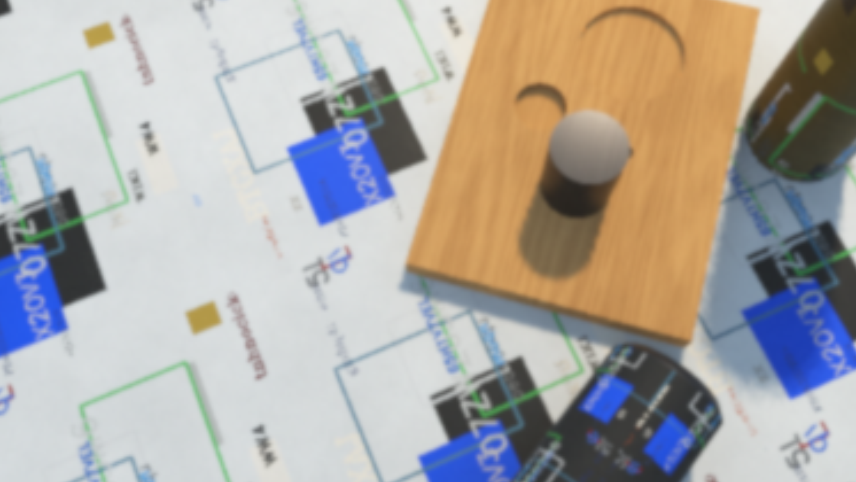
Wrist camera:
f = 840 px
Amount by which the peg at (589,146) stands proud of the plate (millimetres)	40 mm
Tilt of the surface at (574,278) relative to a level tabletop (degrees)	0°
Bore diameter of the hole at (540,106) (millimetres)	25 mm
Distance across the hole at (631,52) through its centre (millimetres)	52 mm
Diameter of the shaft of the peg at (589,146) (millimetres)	34 mm
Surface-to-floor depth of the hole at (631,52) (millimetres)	4 mm
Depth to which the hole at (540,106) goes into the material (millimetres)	6 mm
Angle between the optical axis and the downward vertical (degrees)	19°
